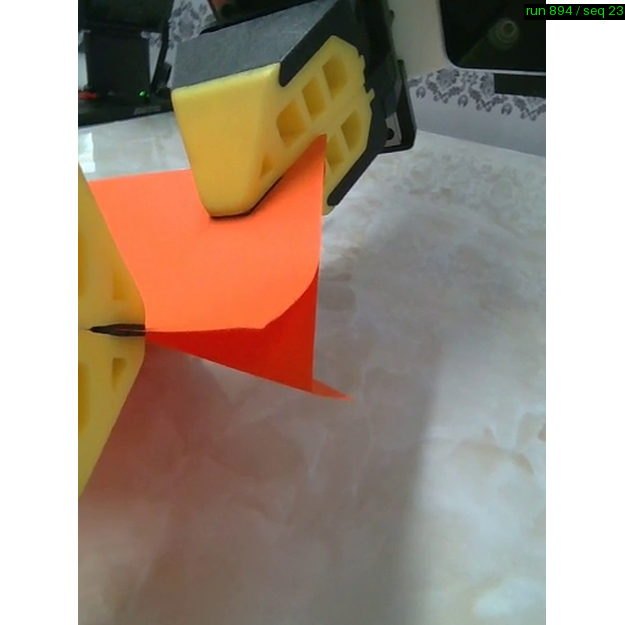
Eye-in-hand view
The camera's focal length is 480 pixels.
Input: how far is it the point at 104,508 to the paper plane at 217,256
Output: The paper plane at 217,256 lies at a distance from the point at 104,508 of about 6.9 cm.
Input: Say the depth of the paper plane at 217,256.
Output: The photo places the paper plane at 217,256 at a depth of 13.0 cm.
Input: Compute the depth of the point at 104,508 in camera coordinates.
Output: Seen from the camera, the point at 104,508 lies at a depth of 11.2 cm.
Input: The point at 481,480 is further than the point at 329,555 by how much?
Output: Relative to the point at 329,555, the point at 481,480 is further back by 2.8 cm.
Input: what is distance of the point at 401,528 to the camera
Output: The distance from the camera to the point at 401,528 comes out to 12.0 cm.
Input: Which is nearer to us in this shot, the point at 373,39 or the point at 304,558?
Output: In the comparison between the point at 373,39 and the point at 304,558, the closer to the camera is the point at 304,558.
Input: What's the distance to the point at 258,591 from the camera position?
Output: Along the camera's viewing axis, the point at 258,591 is 10.1 cm out.
